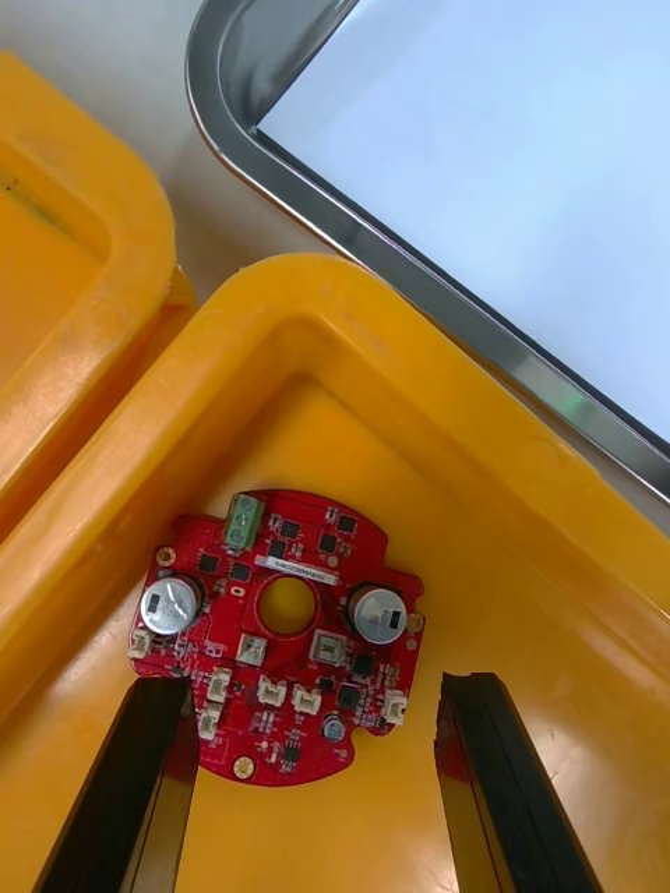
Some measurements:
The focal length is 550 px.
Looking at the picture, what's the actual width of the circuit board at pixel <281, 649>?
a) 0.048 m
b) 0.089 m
b) 0.089 m
